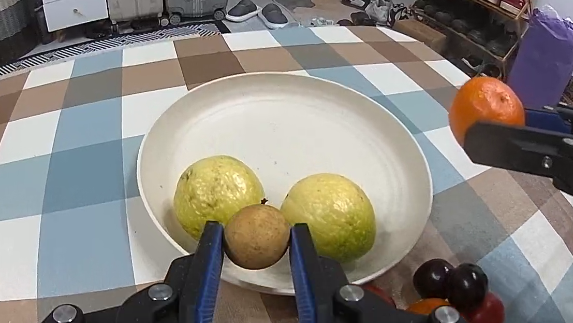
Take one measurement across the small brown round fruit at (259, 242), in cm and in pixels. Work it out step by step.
Real size ≈ 2.7 cm
Edges: (244, 207), (269, 266)
Size in the image = √((269 − 244)² + (266 − 207)²) = 64 px
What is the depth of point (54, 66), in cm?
37.3
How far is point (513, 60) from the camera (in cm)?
121.4
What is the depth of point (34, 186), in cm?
22.2
